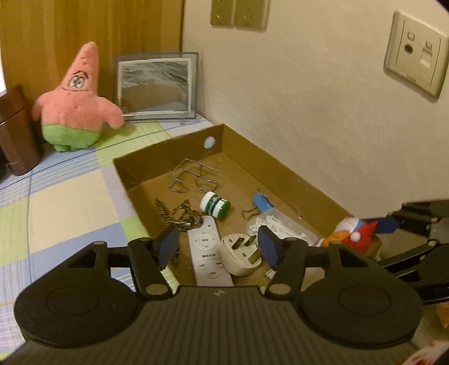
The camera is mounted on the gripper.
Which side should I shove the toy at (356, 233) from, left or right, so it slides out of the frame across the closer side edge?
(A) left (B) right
(A)

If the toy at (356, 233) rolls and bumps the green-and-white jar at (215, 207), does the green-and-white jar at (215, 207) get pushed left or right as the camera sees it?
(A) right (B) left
(B)

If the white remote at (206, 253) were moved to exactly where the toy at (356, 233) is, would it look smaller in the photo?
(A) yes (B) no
(B)

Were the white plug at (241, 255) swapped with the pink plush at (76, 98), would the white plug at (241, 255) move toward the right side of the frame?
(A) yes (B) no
(B)

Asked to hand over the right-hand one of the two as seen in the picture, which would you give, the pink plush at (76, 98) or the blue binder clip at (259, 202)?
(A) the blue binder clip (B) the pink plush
(A)

